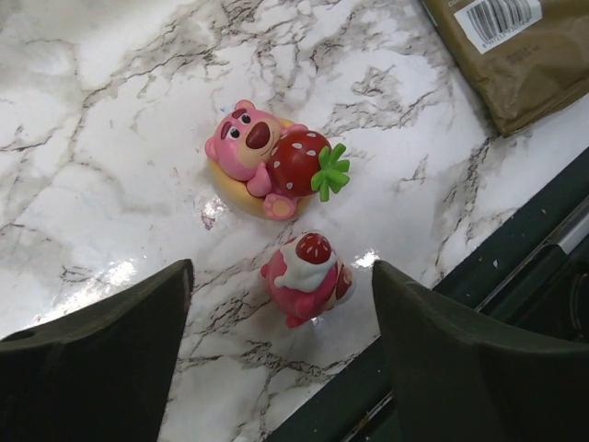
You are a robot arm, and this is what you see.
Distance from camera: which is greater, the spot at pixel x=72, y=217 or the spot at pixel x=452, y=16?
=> the spot at pixel x=452, y=16
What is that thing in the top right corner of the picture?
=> A brown package with a barcode label
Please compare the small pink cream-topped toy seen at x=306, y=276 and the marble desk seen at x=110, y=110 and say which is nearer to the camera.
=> the small pink cream-topped toy
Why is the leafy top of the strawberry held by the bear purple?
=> The leafy top isn't purple; it's bright green.
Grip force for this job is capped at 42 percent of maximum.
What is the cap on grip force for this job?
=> Grip force is capped at 42 percent of maximum.
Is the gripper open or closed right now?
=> The gripper is open, with a wide gap between its two dark fingers.
